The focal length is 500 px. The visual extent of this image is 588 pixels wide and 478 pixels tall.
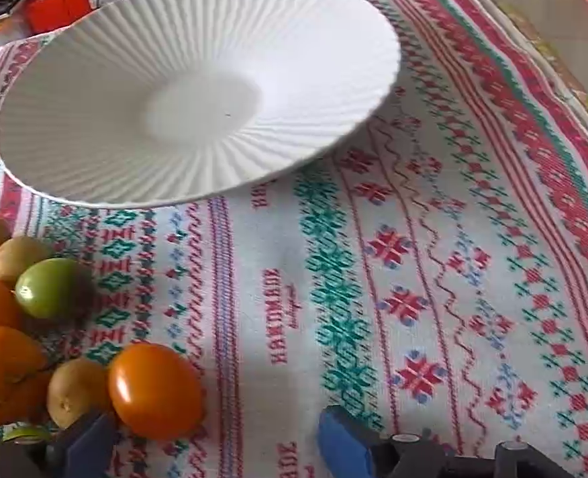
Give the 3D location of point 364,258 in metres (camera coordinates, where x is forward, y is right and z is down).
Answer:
(0.203, 0.029, 0.007)

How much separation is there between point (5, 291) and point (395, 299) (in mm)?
161

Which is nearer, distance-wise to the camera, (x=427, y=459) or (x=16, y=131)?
(x=427, y=459)

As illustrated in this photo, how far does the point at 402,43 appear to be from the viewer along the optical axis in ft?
0.98

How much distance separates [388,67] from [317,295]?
0.11 metres

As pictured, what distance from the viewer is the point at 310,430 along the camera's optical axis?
0.16m

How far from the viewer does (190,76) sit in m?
0.29

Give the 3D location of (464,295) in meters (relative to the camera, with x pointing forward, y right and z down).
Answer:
(0.187, 0.067, 0.020)

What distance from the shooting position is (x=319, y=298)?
0.19 metres

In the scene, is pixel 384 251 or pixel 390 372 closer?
pixel 390 372

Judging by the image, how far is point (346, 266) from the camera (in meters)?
0.20

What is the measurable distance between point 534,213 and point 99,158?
206 mm

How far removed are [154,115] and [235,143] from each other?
63mm

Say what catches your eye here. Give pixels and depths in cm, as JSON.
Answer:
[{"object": "smooth orange fruit", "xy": [156, 389], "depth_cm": 15.0}, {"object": "white ribbed plate", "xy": [83, 139], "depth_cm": 23.8}]

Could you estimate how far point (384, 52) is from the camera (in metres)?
0.23

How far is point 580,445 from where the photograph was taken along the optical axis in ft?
0.47

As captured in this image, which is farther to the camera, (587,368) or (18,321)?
(18,321)

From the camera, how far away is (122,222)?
0.23m
